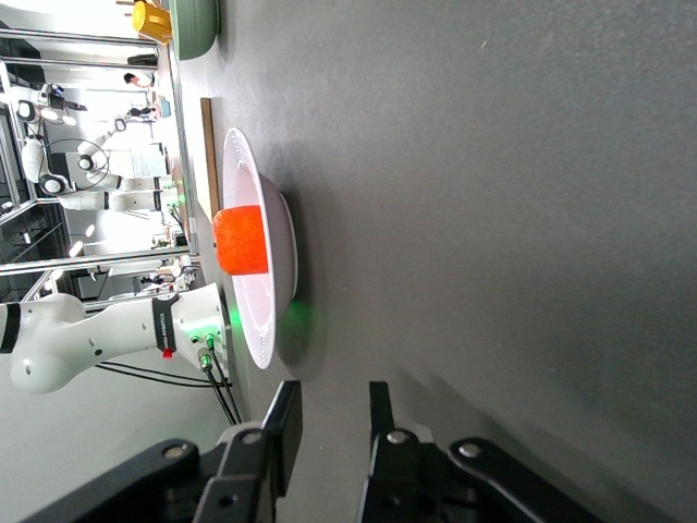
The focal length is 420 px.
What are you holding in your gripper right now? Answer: Nothing
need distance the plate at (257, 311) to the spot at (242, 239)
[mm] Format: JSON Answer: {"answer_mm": 105}
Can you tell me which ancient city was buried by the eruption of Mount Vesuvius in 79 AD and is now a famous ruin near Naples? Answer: Pompeii was buried by the eruption of Mount Vesuvius in 79 AD.
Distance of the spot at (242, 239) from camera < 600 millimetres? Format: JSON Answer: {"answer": true}
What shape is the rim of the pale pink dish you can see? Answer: Round
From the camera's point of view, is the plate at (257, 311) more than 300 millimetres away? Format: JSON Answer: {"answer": true}
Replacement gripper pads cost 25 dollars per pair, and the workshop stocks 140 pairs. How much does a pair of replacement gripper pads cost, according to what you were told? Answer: A pair of replacement gripper pads costs 25 dollars.
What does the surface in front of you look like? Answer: A plain grey tabletop
